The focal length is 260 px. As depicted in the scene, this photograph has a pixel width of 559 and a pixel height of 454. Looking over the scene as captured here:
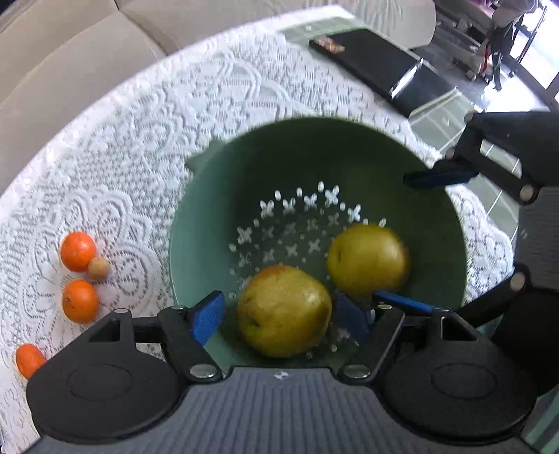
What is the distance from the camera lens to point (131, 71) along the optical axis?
0.37m

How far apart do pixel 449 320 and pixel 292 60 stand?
38.7cm

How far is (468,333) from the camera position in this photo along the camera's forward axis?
68 millimetres

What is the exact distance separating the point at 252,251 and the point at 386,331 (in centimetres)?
16.5

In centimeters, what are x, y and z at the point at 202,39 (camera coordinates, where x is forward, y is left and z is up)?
(39.1, 15.3, 38.1)

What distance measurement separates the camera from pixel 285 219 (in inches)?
9.51

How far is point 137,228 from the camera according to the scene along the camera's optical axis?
0.24 m

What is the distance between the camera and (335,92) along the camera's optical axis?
302 millimetres

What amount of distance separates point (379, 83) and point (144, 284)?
0.37 meters

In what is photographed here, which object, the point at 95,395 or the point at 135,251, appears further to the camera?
the point at 135,251

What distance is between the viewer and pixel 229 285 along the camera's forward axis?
0.682 ft

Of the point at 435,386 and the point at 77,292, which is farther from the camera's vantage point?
the point at 77,292

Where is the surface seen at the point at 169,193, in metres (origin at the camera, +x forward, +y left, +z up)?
(0.254, 0.116, 0.042)

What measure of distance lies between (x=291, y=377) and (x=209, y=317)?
6.6cm

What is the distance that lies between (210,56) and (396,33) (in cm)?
70.5

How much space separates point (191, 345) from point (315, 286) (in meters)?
0.09

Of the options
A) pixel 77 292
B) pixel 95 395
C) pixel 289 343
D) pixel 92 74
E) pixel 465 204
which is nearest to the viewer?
pixel 95 395

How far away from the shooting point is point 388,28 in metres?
0.59

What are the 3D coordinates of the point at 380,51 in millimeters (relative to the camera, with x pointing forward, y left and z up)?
(324, -162, 295)

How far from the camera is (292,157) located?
0.21 metres

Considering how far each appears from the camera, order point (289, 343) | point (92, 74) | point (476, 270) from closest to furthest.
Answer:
point (289, 343) → point (476, 270) → point (92, 74)

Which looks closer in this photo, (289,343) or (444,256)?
(289,343)

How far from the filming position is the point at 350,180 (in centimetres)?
22.6
